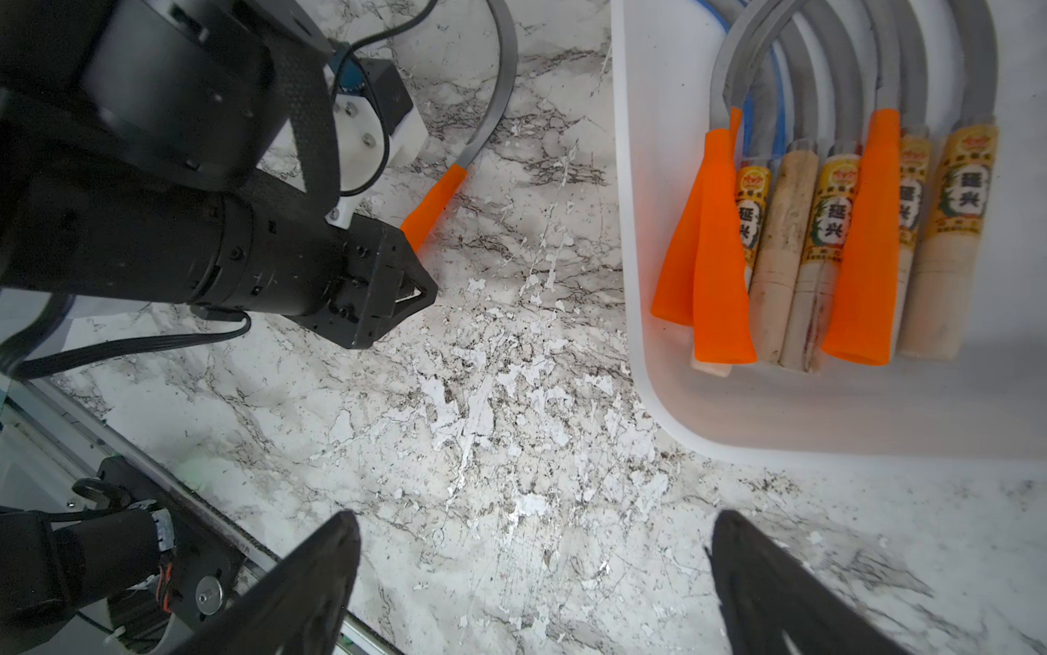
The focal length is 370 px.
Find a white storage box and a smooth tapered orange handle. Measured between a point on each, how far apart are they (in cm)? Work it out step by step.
White storage box: at (957, 415), depth ≈ 20.9 cm
Smooth tapered orange handle: at (867, 285), depth ≈ 20.2 cm
Offset across the image ≈ 9.0 cm
Depth offset = 20.9 - 20.2 = 0.7 cm
Distance = √(offset across the image² + depth offset²) = √(9.0² + 0.7²) = 9.0 cm
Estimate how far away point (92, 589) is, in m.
0.29
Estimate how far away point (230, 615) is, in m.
0.06
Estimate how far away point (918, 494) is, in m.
0.22
